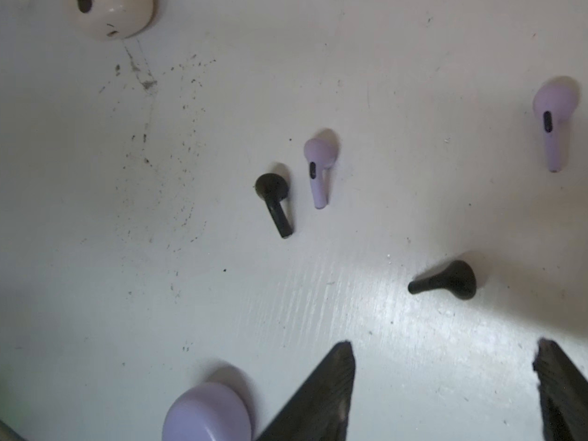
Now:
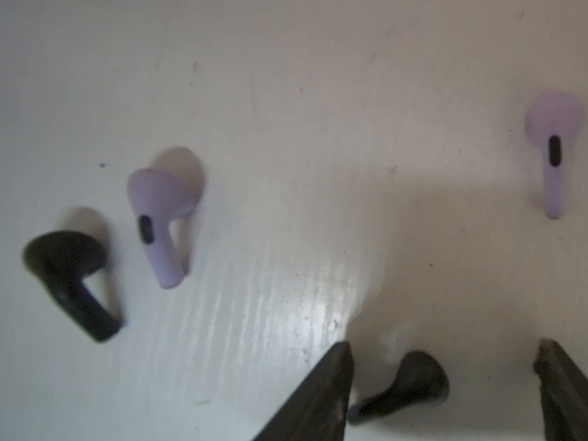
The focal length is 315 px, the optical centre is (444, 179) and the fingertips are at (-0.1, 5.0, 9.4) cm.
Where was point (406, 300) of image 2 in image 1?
[453, 226]
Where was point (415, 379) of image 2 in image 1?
[457, 273]
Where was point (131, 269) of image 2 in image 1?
[300, 199]
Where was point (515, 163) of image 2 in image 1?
[528, 135]
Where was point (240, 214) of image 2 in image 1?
[357, 168]
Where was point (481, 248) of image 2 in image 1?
[504, 194]
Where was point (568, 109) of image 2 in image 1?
[560, 92]
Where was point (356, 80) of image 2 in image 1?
[426, 85]
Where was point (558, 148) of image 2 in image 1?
[550, 120]
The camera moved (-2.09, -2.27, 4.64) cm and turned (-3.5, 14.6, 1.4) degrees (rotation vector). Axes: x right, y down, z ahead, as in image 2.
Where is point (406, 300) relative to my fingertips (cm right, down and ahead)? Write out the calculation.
Match in image 1: (453, 226)
Lens distortion: small
Corrected for the turn = (453, 226) rotated by (3.5, -14.6, -1.4) degrees = (373, 208)
Disparity in y = 208 - 300 = -92 px
Pixels from centre = 208 - 179 = 29 px
Depth = (focal length * move down - pixels from centre * move ahead) / disparity = (315 * (-2.27) - 29 * 4.64) / (-92) = (-715.05 - 134.56) / (-92) = -849.61 / (-92) = 9.2 cm
Right of the camera ≈ -1.1 cm
Down from the camera ≈ 3.3 cm
From the fingertips = (right, down, depth) - fingertips = (-1.1, 3.3, 9.2) - (-0.1, 5.0, 9.4) = (-1.0, -1.7, -0.2) cm
Between the fingers? maybe
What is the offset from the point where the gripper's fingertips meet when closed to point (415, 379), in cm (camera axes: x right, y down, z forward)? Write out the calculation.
Match in image 1: (457, 273)
Lens distortion: small
Corrected for the turn = (457, 273) rotated by (3.5, -14.6, -1.4) degrees = (378, 255)
Disparity in y = 255 - 379 = -124 px
Pixels from centre = 255 - 179 = 76 px
Depth = (focal length * move down - pixels from centre * move ahead) / disparity = (315 * (-2.27) - 76 * 4.64) / (-124) = (-715.05 - 352.64) / (-124) = -1067.69 / (-124) = 8.6 cm
Right of the camera ≈ -0.8 cm
Down from the camera ≈ 5.1 cm
From the fingertips = (right, down, depth) - fingertips = (-0.8, 5.1, 8.6) - (-0.1, 5.0, 9.4) = (-0.7, 0.1, -0.8) cm
Between the fingers? yes
